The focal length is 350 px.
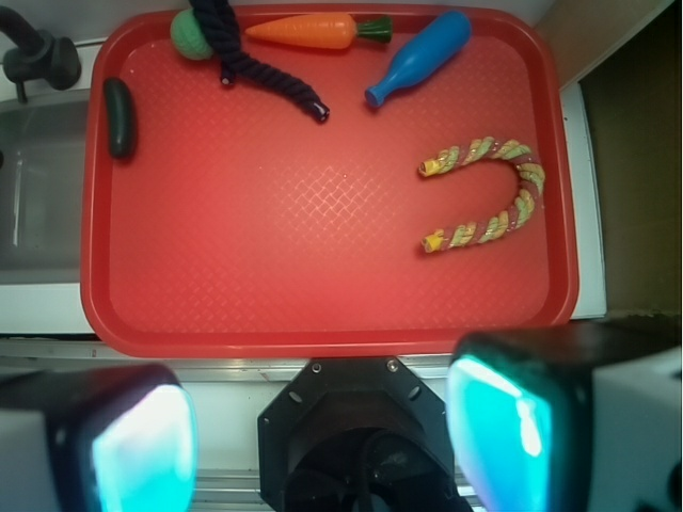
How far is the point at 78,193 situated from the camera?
0.306 m

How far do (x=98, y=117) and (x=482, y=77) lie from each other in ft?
1.126

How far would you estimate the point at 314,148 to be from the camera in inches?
12.03

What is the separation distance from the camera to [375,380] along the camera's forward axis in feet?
0.901

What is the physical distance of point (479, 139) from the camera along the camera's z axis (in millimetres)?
308

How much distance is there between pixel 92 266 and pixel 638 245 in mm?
453

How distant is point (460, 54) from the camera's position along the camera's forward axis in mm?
314

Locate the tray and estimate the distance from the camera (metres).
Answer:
(321, 309), 0.294 metres

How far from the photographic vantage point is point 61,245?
30.4cm

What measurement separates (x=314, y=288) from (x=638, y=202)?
0.281 meters

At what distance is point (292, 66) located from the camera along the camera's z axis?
311 mm

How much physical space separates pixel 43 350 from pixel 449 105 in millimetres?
427

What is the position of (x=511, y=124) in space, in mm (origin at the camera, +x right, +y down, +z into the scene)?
(170, -124, 310)

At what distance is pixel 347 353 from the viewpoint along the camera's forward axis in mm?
278

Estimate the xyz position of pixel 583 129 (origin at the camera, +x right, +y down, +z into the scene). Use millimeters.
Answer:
(246, -125, 315)

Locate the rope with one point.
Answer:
[526,203]
